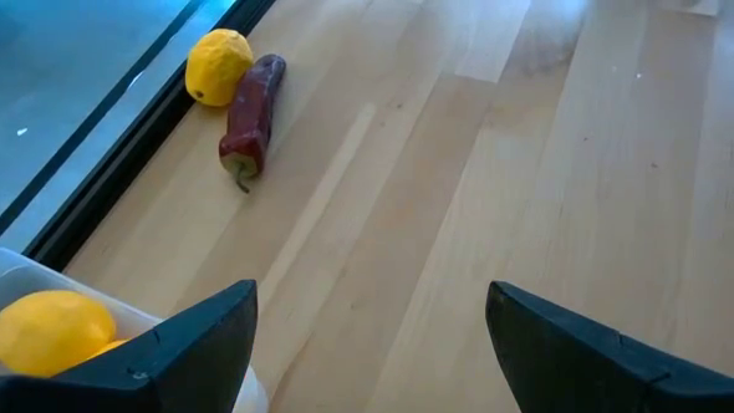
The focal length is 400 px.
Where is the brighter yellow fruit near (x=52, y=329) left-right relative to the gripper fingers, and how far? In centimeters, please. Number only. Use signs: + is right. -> -16.7
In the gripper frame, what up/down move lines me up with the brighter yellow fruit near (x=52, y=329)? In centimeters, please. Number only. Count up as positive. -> -7.1
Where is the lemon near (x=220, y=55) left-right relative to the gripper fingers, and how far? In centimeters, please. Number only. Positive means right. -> -10.6
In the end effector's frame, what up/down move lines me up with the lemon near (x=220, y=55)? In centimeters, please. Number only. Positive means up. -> 7.6
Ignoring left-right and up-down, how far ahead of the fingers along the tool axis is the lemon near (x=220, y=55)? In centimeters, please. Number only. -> 25.0
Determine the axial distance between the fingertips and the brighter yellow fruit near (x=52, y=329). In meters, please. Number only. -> 0.089
